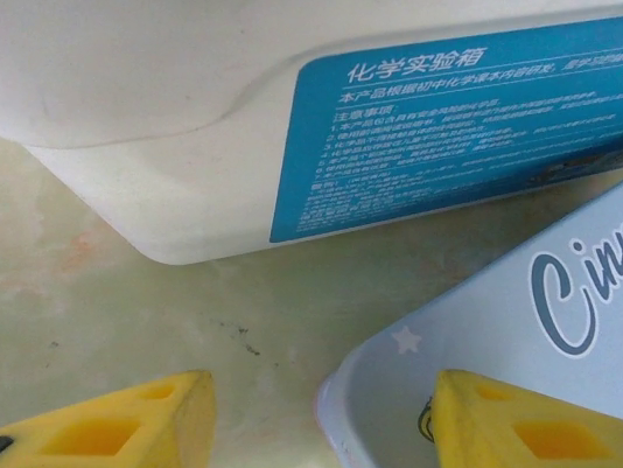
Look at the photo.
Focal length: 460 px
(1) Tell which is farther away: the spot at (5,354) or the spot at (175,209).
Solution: the spot at (5,354)
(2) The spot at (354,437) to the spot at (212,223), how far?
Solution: approximately 6.6 centimeters
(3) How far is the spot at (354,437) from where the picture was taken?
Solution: approximately 9.0 centimeters
